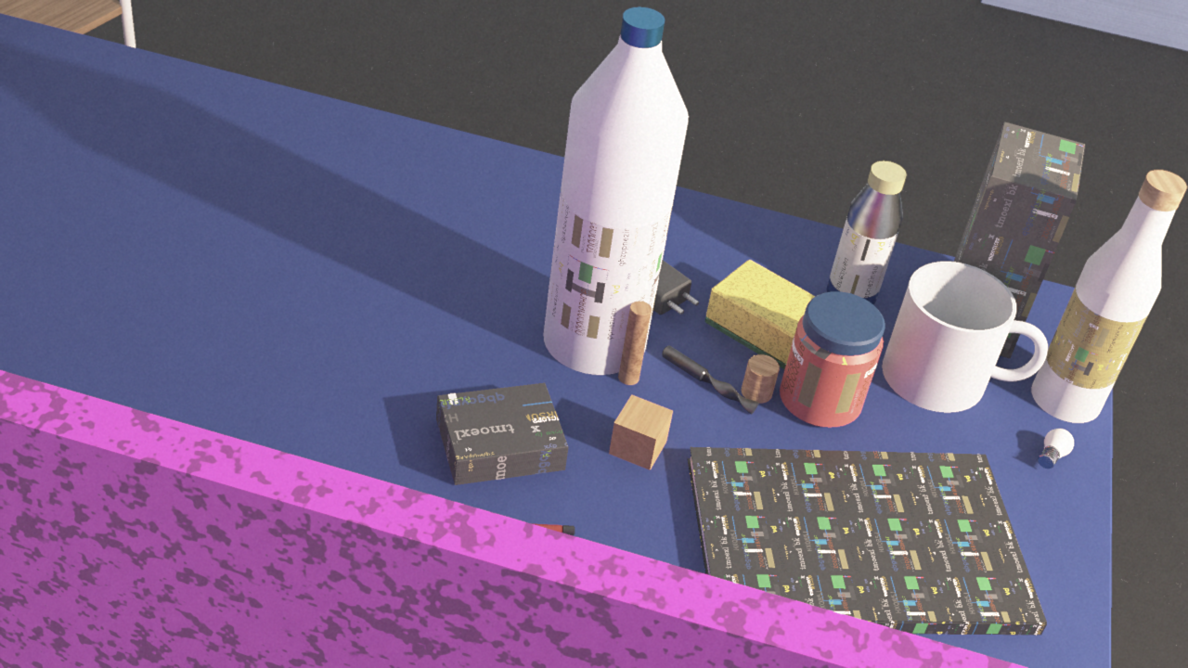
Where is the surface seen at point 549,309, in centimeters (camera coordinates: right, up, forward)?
(-3.6, 2.0, 120.1)

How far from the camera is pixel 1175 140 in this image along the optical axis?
2.89 meters

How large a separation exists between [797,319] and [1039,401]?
0.22 metres

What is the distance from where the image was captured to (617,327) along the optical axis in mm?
1176

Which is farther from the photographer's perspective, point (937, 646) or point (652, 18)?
point (652, 18)

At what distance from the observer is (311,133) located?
4.643 feet

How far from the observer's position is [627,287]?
1.15 m

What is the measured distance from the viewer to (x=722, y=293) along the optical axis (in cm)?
124.3

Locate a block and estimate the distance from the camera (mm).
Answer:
(640,432), 1116 mm

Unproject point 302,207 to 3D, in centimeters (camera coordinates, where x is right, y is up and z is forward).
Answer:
(-26.7, 11.6, 132.9)

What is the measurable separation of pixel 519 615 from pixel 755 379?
728 mm

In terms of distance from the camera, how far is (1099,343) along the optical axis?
3.846ft

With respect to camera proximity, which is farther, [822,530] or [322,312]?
[322,312]

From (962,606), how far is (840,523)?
0.11 m

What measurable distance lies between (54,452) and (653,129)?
2.083ft

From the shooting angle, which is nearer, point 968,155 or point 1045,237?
point 1045,237

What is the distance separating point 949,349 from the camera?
117.7 centimetres

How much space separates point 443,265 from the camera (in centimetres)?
129.0
